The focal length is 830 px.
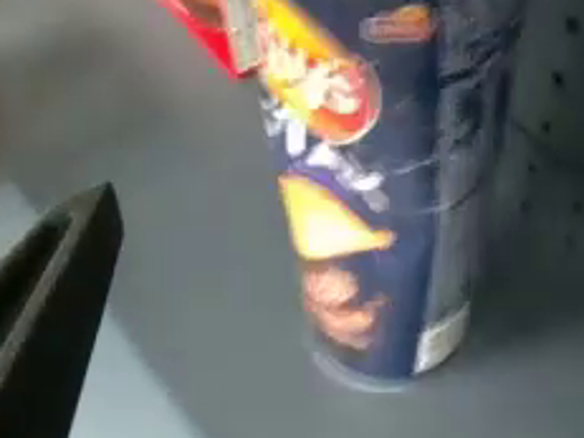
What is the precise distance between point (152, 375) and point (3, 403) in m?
0.273

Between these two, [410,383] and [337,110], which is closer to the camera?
[337,110]

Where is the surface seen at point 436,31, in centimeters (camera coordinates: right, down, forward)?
(3.3, -4.2, 18.4)

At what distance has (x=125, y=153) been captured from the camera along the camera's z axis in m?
0.431

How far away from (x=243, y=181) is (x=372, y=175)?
0.192 m

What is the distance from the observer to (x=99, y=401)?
351 millimetres

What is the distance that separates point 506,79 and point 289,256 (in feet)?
0.610

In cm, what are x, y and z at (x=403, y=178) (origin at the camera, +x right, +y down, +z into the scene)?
(3.1, -1.1, 22.3)

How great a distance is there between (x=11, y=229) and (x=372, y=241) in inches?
8.68

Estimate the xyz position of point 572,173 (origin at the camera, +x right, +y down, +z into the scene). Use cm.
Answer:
(11.0, -1.8, 31.6)

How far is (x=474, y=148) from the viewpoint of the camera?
0.223 m

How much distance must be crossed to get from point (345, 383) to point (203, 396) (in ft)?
0.192

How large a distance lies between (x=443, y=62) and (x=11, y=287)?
0.121 metres

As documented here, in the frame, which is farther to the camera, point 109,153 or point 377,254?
point 109,153

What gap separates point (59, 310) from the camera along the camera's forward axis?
10.3cm

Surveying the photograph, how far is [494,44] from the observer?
19.6 centimetres

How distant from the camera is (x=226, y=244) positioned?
1.282ft

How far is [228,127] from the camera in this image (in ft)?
1.423

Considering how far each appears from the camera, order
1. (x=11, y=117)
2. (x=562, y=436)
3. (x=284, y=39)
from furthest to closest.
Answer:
(x=11, y=117) → (x=562, y=436) → (x=284, y=39)

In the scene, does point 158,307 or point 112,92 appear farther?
point 112,92

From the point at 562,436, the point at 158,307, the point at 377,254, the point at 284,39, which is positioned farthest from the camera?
the point at 158,307

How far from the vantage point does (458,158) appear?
0.729ft

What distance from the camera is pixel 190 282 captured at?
0.381 meters
